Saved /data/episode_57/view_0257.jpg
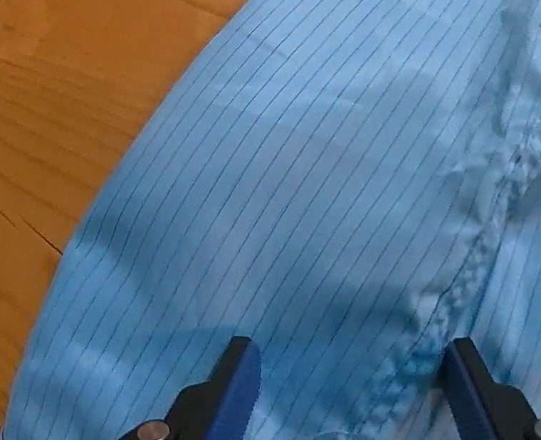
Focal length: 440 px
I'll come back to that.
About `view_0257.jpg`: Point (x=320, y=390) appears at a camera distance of 11.4 centimeters.
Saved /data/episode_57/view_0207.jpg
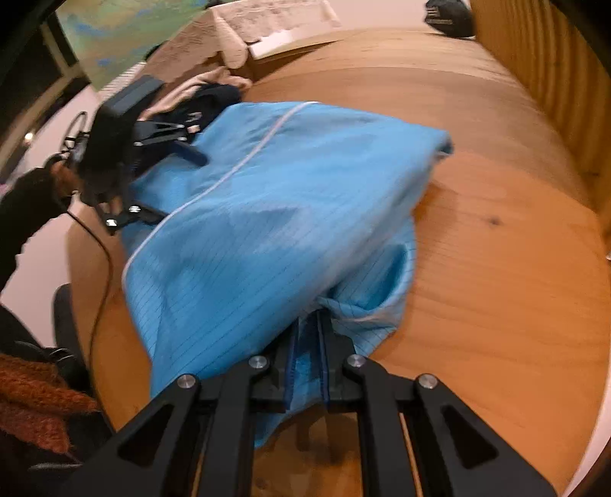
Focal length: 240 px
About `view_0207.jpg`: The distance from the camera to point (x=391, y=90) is 29.9 centimeters.
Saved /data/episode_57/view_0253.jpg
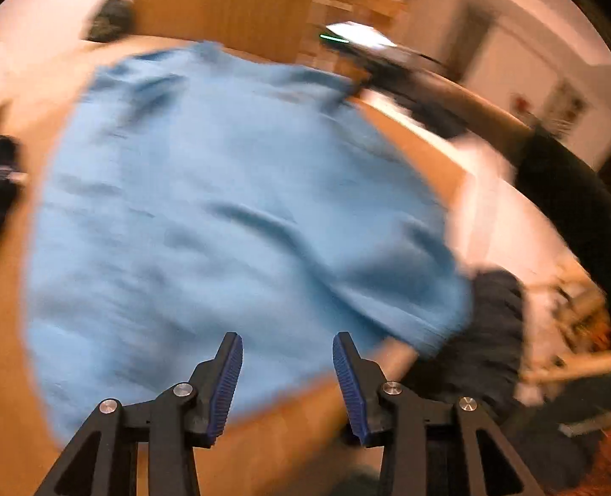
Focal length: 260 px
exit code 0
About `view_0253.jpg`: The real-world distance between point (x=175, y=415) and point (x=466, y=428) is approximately 8.8 centimeters.
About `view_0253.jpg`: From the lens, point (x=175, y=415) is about 5.8 centimeters away.
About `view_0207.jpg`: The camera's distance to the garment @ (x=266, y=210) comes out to 11.7 centimeters.
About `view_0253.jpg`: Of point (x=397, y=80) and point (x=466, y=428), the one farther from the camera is point (x=397, y=80).
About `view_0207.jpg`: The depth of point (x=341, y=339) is 9.5 centimeters.
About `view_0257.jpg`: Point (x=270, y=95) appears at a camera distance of 12.9 centimeters.
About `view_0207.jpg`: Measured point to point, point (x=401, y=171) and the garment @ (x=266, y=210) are 7.9 centimeters apart.
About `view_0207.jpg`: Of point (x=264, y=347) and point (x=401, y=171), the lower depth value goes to point (x=264, y=347).
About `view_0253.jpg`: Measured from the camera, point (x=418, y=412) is 6.2 centimeters away.
